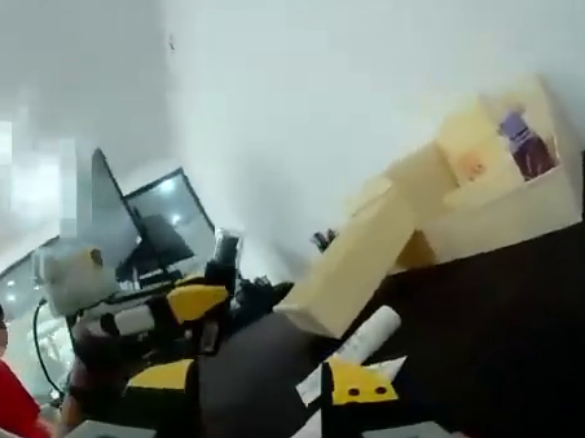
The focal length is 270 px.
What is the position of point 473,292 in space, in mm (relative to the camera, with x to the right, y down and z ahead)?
(163, 61, 200)

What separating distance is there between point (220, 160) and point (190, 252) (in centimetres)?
57.6

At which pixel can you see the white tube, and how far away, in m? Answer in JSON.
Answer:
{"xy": [364, 339], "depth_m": 0.218}

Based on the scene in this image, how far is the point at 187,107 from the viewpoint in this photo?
5.444 feet

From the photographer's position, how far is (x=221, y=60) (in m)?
0.98

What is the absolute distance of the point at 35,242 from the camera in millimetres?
1929

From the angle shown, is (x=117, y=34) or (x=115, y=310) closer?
(x=115, y=310)

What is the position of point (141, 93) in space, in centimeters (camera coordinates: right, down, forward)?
(-113.8, -100.9, 174.6)

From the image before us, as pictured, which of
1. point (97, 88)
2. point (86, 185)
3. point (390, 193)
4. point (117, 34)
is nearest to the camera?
point (390, 193)

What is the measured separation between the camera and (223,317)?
0.717 feet

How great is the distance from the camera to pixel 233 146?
1.33m

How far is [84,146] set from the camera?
1765mm

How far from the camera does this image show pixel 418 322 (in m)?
0.22

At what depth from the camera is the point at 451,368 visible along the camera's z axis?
0.433 feet

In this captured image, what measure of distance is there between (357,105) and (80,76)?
1.81 meters

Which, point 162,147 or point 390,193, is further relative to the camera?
point 162,147

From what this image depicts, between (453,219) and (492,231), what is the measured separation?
2.05 inches

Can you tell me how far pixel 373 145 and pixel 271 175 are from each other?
0.60 m
